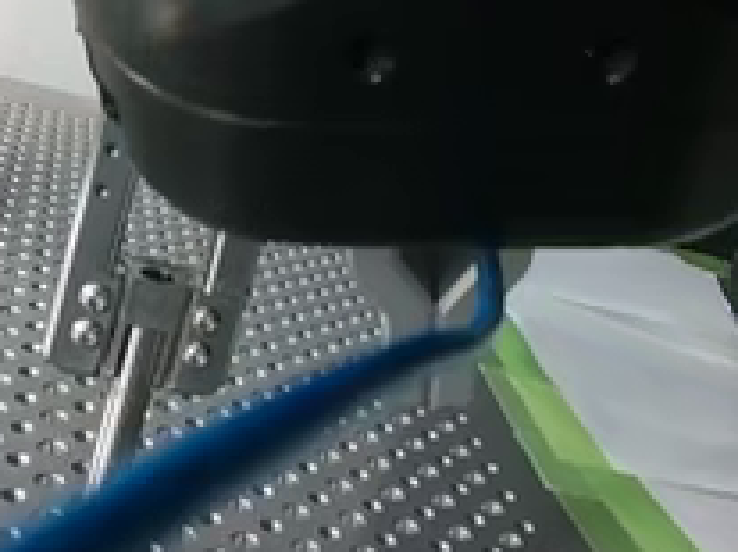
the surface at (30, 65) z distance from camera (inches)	47.6
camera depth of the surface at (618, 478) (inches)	18.0
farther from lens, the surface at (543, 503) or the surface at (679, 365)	surface at (679, 365)
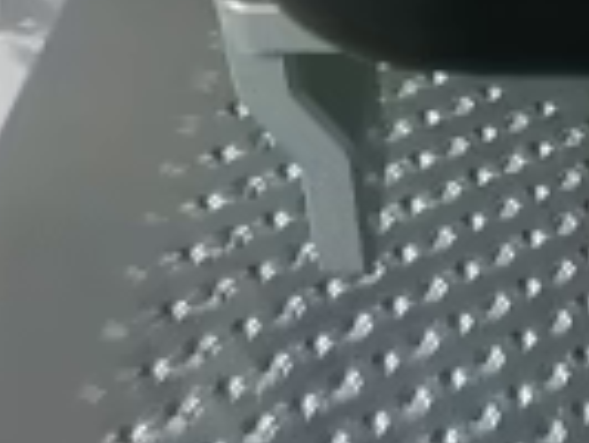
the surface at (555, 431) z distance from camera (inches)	15.0
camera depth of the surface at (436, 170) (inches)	17.1
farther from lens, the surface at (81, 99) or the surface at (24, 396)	surface at (81, 99)
